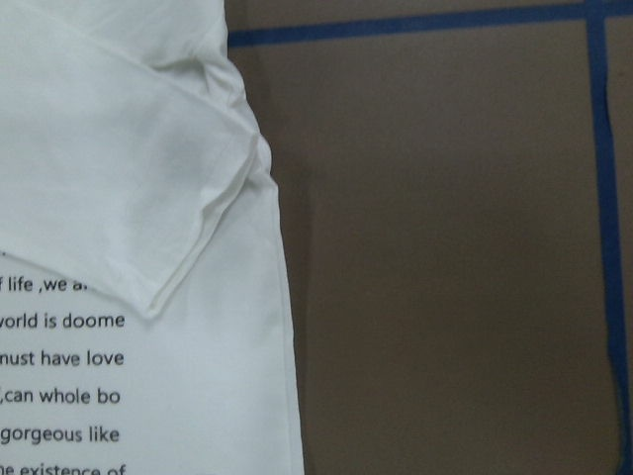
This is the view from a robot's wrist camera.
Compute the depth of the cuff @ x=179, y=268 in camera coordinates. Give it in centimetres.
Roughly 26.5 cm from the viewpoint.
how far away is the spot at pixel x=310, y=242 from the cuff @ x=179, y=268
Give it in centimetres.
About 7.7 cm, straight-line.
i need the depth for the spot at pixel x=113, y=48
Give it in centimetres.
Close to 27.6 cm.
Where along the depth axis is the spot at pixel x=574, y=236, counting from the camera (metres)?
It's roughly 0.248 m from the lens.
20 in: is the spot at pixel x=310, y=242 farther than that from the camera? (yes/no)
No
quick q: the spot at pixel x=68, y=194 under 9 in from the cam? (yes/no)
No
